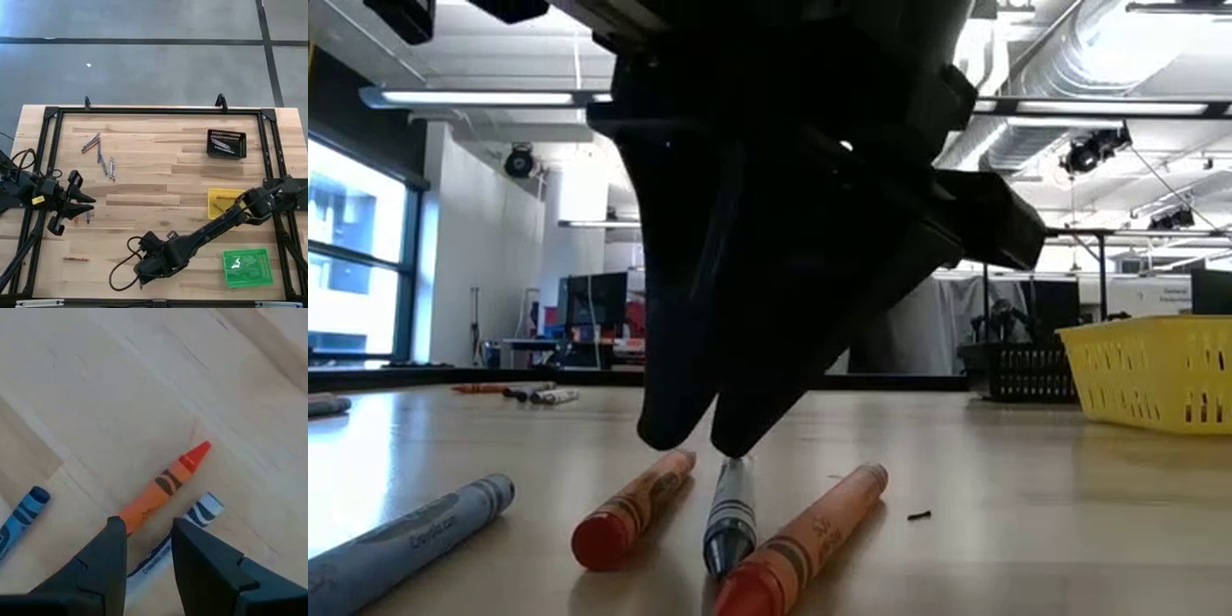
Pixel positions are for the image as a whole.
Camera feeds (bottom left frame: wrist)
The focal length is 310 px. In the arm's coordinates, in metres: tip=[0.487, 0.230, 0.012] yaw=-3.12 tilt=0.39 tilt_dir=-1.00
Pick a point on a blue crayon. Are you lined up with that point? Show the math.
Blue crayon: at (4, 540)
Going straight down, the gripper lands at: (156, 524)
Gap right in the picture ≈ -0.060 m
Gap up in the picture ≈ -0.008 m
Picture right, in the arm's axes = (cos(yaw), sin(yaw)) = (cos(-3.12), sin(-3.12)) = (-1.000, -0.022)
Picture up, in the arm's axes = (-sin(yaw), cos(yaw)) = (0.022, -1.000)
Move = gap right × picture right + gap up × picture up = -0.060 × (-1.000, -0.022) + (-0.008) × (0.022, -1.000) = (0.060, 0.009) m
Goal = tip + move = (0.487, 0.230) + (0.060, 0.009) = (0.547, 0.239) m
Distance to move = √(0.060² + 0.009²) = 0.061 m
Lined up (within 0.02 m)? 0.061 ≥ 0.02, so no
